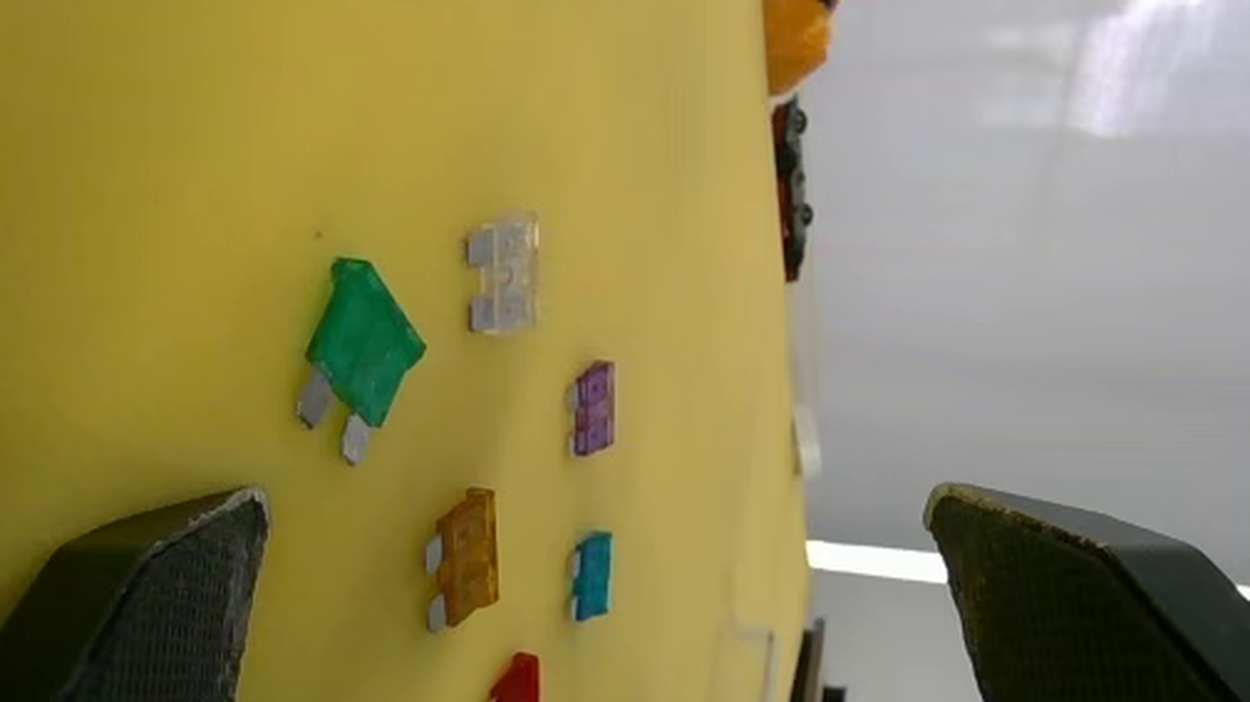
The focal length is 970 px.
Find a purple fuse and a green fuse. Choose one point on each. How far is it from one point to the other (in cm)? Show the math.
Purple fuse: at (591, 398), depth ≈ 20.4 cm
Green fuse: at (365, 343), depth ≈ 11.9 cm
Gap in the image plane ≈ 3.7 cm
Depth gap = 20.4 − 11.9 = 8.5 cm
Distance = √(gap in the image plane² + depth gap²) = √(3.7² + 8.5²) = 9.3 cm
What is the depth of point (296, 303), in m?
0.11
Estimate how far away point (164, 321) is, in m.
0.09
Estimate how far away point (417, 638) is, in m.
0.14
